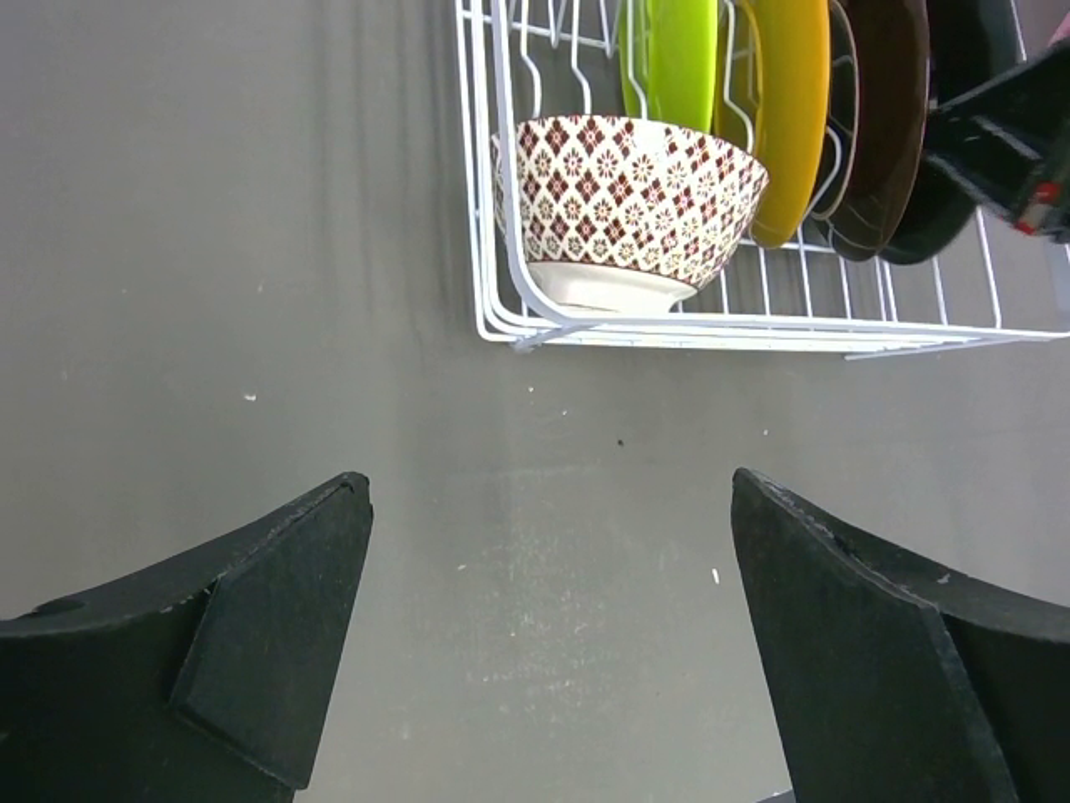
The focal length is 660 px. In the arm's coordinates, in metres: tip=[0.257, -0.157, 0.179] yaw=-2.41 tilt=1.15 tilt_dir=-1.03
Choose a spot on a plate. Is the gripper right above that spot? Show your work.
Plate: pixel (674, 32)
Where the gripper would land: (405, 524)
Gap right in the picture ≈ 0.075 m
Gap up in the picture ≈ 0.192 m
Picture right, in the arm's axes = (cos(yaw), sin(yaw)) = (cos(-2.41), sin(-2.41)) = (-0.744, -0.668)
Picture up, in the arm's axes = (-sin(yaw), cos(yaw)) = (0.668, -0.744)
Move = gap right × picture right + gap up × picture up = 0.075 × (-0.744, -0.668) + 0.192 × (0.668, -0.744) = (0.072, -0.193) m
New position = tip + move = (0.257, -0.157) + (0.072, -0.193) = (0.329, -0.350) m
Distance to move = √(0.072² + (-0.193)²) = 0.206 m
Lined up (within 0.02 m)? 0.206 ≥ 0.02, so no
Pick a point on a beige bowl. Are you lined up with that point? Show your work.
Beige bowl: pixel (637, 208)
Where the gripper would land: (405, 524)
Gap right in the picture ≈ 0.052 m
Gap up in the picture ≈ 0.106 m
Picture right, in the arm's axes = (cos(yaw), sin(yaw)) = (cos(-2.41), sin(-2.41)) = (-0.744, -0.668)
Picture up, in the arm's axes = (-sin(yaw), cos(yaw)) = (0.668, -0.744)
Move = gap right × picture right + gap up × picture up = 0.052 × (-0.744, -0.668) + 0.106 × (0.668, -0.744) = (0.032, -0.114) m
New position = tip + move = (0.257, -0.157) + (0.032, -0.114) = (0.289, -0.271) m
Distance to move = √(0.032² + (-0.114)²) = 0.118 m
Lined up (within 0.02 m)? 0.118 ≥ 0.02, so no
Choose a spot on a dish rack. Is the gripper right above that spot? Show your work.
Dish rack: pixel (537, 57)
Where the gripper would land: (405, 524)
Gap right in the picture ≈ 0.057 m
Gap up in the picture ≈ 0.261 m
Picture right, in the arm's axes = (cos(yaw), sin(yaw)) = (cos(-2.41), sin(-2.41)) = (-0.744, -0.668)
Picture up, in the arm's axes = (-sin(yaw), cos(yaw)) = (0.668, -0.744)
Move = gap right × picture right + gap up × picture up = 0.057 × (-0.744, -0.668) + 0.261 × (0.668, -0.744) = (0.132, -0.232) m
New position = tip + move = (0.257, -0.157) + (0.132, -0.232) = (0.389, -0.389) m
Distance to move = √(0.132² + (-0.232)²) = 0.267 m
Lined up (within 0.02 m)? 0.267 ≥ 0.02, so no
